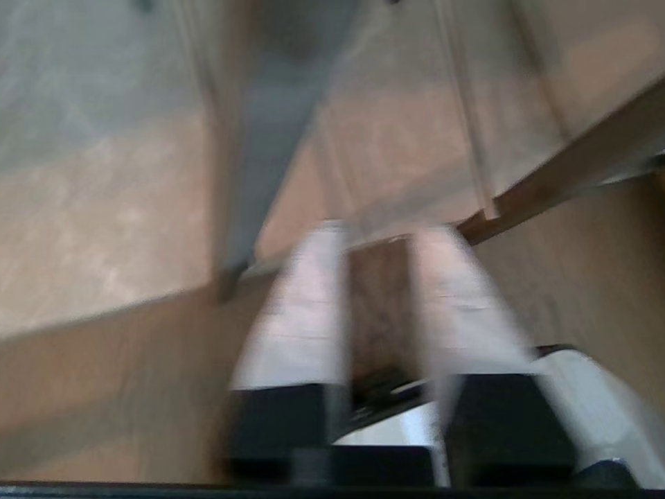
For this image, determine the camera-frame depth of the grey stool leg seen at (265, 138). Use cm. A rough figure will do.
19 cm

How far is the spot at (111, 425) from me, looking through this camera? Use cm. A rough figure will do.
49 cm

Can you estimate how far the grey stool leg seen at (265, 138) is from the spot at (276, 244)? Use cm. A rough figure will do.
41 cm

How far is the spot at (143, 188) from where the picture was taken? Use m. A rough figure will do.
0.56 m

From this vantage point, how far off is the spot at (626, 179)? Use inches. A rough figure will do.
33 in

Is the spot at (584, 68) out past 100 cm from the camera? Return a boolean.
false

